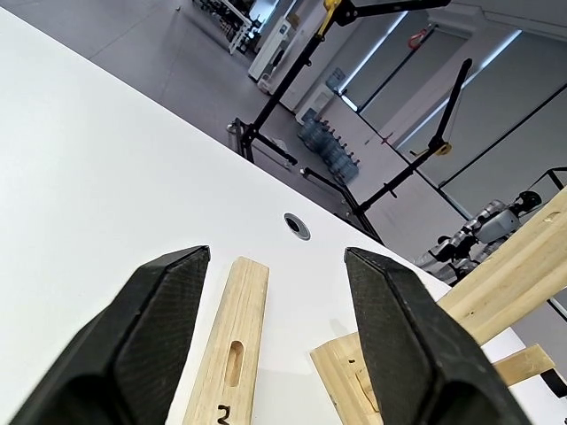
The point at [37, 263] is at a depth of 17 cm.
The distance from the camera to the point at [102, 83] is 35 cm.
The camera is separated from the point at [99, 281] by 18 cm.
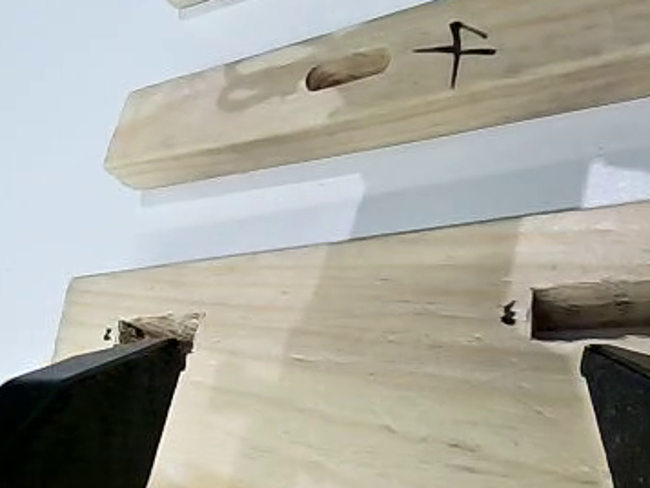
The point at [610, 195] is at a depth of 14 cm.
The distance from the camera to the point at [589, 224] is 12 cm.
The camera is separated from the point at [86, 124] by 30 cm.
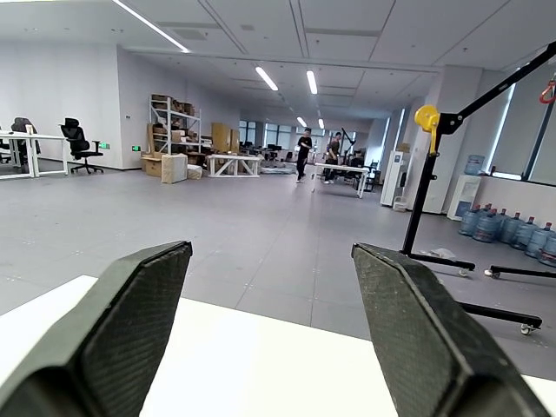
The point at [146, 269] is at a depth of 7 cm.
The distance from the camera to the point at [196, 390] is 33 cm.
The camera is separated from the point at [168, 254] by 8 cm.
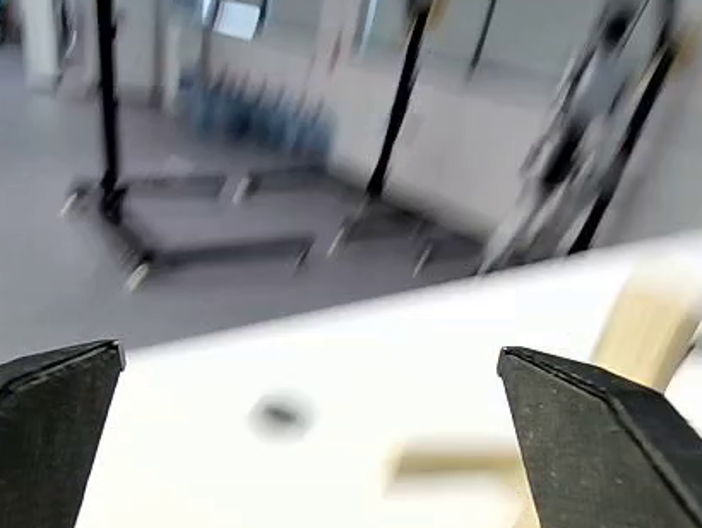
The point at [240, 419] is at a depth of 47 cm.
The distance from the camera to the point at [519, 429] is 9 cm.
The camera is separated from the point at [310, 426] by 48 cm.
